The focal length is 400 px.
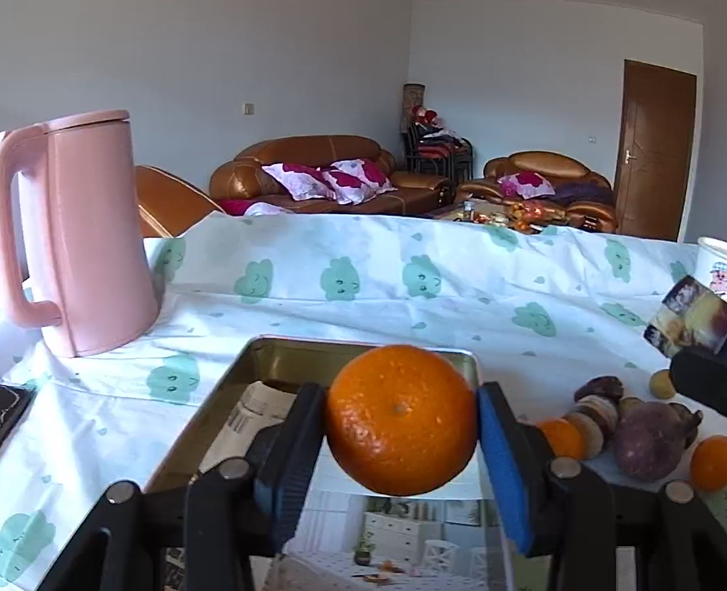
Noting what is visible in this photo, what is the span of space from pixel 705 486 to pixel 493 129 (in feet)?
15.11

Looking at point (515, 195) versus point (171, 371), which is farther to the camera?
point (515, 195)

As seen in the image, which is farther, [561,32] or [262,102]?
[561,32]

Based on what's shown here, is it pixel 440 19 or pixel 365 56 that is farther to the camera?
pixel 440 19

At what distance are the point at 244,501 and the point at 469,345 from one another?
0.956ft

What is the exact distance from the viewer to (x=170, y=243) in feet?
1.46

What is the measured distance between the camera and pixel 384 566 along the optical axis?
153 mm

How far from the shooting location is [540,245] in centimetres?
46.3

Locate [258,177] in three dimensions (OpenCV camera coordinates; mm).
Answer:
(-707, -775, 2491)

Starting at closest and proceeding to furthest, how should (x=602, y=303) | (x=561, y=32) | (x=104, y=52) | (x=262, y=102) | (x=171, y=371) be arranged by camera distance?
(x=171, y=371) < (x=602, y=303) < (x=104, y=52) < (x=262, y=102) < (x=561, y=32)

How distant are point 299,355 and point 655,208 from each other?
4.57 m

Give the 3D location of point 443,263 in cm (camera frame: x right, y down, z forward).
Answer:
(9.4, -3.7, 46.0)

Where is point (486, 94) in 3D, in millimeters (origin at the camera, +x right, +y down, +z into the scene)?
(1371, -2328, 3999)

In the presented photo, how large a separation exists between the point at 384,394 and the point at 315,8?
383.7 centimetres

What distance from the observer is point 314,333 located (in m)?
0.34

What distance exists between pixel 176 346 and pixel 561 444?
0.995ft

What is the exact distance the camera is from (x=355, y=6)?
3.27 meters

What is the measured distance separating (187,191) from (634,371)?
53.38 inches

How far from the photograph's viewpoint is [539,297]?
41.8cm

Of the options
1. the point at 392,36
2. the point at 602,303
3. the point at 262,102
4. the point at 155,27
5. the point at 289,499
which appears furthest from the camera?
the point at 392,36

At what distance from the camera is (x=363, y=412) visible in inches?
4.05

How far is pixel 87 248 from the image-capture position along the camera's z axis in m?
0.29

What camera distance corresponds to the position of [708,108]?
2.55 meters
